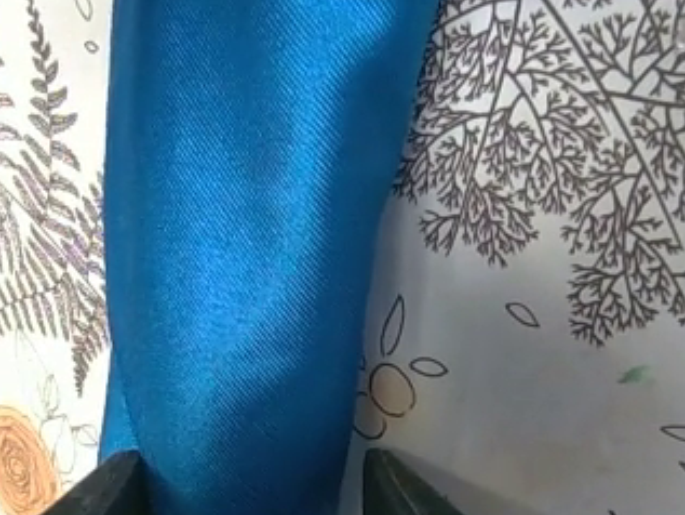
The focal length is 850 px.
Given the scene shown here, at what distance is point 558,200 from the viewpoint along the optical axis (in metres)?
0.125

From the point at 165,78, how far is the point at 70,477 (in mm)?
126

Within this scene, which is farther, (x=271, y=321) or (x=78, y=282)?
(x=78, y=282)

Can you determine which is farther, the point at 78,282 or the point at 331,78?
the point at 78,282

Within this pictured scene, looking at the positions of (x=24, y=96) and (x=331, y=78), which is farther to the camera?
(x=24, y=96)

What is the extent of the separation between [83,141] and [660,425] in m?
0.131

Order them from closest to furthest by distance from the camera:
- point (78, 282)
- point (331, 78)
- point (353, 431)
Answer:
point (331, 78)
point (353, 431)
point (78, 282)

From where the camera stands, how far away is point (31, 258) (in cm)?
20.7

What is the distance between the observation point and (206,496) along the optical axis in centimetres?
13.0

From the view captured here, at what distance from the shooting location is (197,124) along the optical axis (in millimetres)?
127

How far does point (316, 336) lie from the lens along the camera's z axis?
0.126m

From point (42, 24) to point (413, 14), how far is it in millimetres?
103

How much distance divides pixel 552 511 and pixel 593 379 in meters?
0.023

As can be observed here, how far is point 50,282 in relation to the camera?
8.03 inches

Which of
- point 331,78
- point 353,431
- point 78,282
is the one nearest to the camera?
point 331,78

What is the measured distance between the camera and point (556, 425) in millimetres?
129

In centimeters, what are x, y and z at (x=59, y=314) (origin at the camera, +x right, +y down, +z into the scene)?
(-7.0, 1.4, 20.4)

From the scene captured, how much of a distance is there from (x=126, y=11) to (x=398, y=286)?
62 millimetres

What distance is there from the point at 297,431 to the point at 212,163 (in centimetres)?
4.2

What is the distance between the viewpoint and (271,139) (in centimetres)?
12.2

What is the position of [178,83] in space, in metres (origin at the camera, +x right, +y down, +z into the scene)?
(-0.025, -0.026, 0.128)

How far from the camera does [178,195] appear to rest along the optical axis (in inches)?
5.12

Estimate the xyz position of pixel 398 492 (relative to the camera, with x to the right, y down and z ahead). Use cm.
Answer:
(0.8, 3.3, 12.0)
